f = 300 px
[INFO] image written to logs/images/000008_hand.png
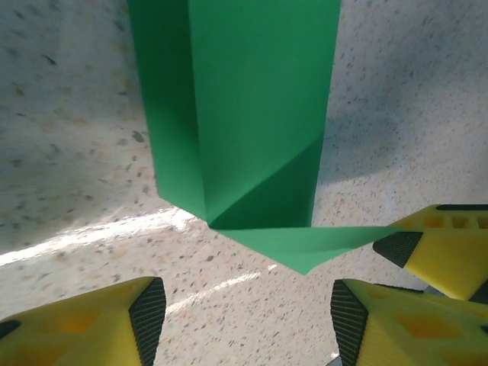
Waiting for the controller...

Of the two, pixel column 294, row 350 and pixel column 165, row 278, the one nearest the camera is pixel column 165, row 278.
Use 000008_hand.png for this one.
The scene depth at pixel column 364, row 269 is 279 mm.
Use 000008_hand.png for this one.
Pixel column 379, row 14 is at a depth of 162 mm.
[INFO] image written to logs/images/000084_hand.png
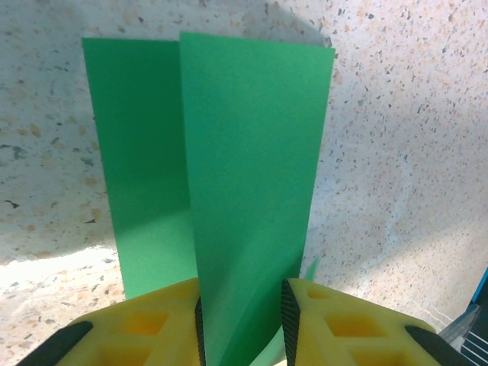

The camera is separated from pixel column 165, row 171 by 106 mm.
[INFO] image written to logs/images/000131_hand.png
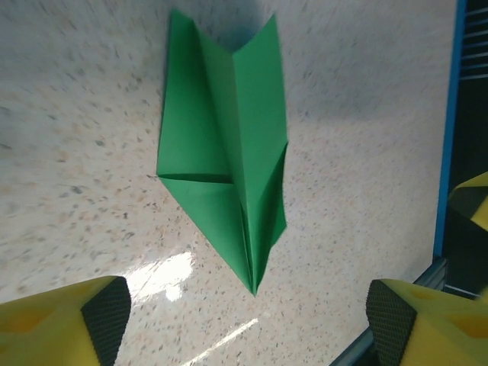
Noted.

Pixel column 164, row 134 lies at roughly 176 mm from the camera.
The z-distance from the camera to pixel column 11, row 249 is 135 mm.
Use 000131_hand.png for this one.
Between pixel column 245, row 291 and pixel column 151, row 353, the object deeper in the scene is pixel column 245, row 291.
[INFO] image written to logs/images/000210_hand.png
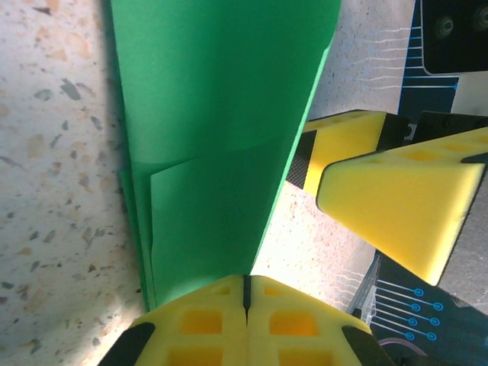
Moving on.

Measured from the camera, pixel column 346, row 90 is 250 mm away.
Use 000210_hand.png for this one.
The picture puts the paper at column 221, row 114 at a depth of 93 mm.
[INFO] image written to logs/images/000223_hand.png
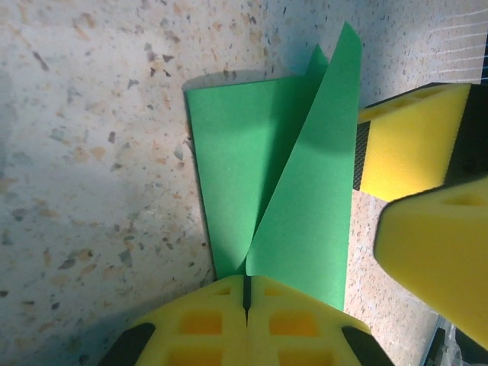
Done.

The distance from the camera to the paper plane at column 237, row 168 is 84 mm.
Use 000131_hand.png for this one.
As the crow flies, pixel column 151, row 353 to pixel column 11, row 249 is 107 mm.
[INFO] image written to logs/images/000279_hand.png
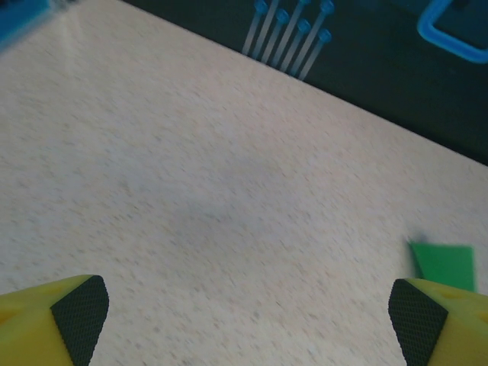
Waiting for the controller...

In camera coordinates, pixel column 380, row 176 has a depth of 462 mm.
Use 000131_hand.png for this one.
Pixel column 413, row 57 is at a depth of 393 mm.
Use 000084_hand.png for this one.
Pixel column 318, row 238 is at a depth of 176 mm.
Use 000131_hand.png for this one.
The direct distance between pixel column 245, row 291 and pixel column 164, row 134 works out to 141 mm.
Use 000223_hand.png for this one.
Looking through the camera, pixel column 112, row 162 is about 63 mm away.
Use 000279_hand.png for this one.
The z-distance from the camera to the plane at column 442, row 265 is 360 mm.
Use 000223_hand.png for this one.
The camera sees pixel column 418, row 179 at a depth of 115 mm.
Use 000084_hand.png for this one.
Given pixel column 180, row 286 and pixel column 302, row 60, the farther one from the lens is pixel column 302, row 60.
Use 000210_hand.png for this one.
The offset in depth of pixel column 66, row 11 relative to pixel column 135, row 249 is -26 mm.
